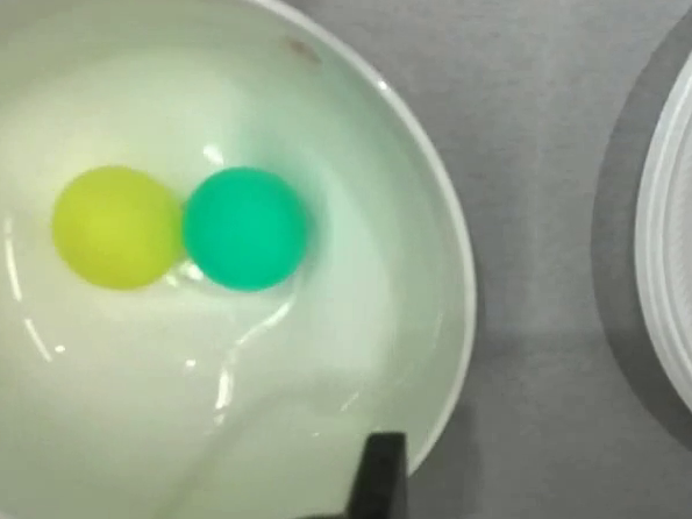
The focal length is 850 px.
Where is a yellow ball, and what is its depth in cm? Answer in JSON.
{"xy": [115, 222], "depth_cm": 26.8}
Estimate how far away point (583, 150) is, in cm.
30.1
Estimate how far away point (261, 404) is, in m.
0.300
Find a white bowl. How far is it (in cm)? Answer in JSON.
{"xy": [151, 417], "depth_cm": 30.1}
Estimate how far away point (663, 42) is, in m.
0.290
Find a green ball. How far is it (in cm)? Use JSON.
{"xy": [244, 207], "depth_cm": 26.3}
